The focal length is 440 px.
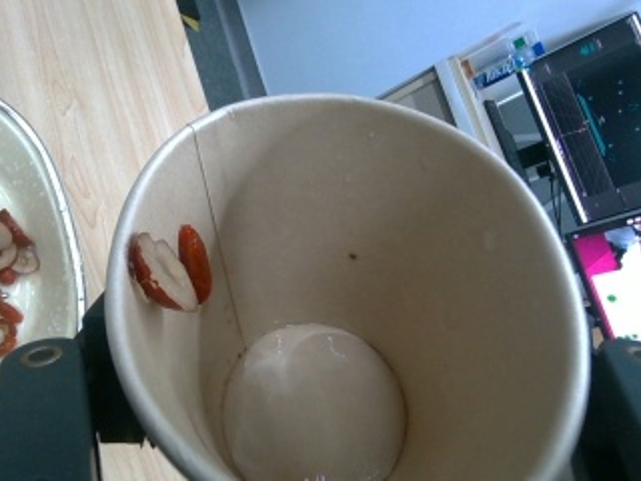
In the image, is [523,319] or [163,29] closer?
[523,319]

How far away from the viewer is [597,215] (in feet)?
5.009

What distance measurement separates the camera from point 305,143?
0.102 metres

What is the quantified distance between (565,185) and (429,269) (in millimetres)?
1668

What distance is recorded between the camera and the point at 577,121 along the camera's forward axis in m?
1.511

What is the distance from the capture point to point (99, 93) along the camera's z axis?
0.376 meters

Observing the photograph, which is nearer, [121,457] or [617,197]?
[121,457]

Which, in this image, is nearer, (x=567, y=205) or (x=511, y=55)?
(x=511, y=55)

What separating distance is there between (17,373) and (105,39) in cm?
43.9

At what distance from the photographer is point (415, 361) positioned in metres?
0.129

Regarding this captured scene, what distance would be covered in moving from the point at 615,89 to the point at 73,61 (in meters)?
1.602

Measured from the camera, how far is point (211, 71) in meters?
1.555

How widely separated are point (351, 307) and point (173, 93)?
0.400 metres

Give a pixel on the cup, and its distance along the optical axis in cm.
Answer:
[345,291], 14.5 cm

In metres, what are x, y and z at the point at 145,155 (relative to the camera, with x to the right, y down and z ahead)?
(-0.167, -0.081, 0.400)

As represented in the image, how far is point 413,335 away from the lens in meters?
0.128

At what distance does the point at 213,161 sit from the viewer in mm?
91

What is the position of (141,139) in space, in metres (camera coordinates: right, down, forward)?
(-0.172, -0.097, 0.402)
